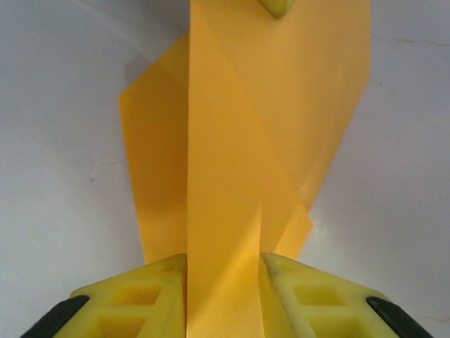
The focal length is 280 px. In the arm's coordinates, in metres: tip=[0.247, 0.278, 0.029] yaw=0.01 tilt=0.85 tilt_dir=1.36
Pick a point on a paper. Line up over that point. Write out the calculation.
Paper: pixel (239, 141)
Spot straight below the gripper: (227, 267)
Gap right in the picture ≈ 0.005 m
Gap up in the picture ≈ 0.050 m
Picture right, in the arm's axes = (cos(yaw), sin(yaw)) = (cos(0.01), sin(0.01)) = (1.000, 0.010)
Picture up, in the arm's axes = (-sin(yaw), cos(yaw)) = (-0.010, 1.000)
Move = gap right × picture right + gap up × picture up = 0.005 × (1.000, 0.010) + 0.050 × (-0.010, 1.000) = (0.005, 0.050) m
New position = tip + move = (0.247, 0.278) + (0.005, 0.050) = (0.252, 0.328) m
Length of the move = √(0.005² + 0.050²) = 0.050 m
Lined up before moving (within 0.02 m)? 0.050 ≥ 0.02, so no
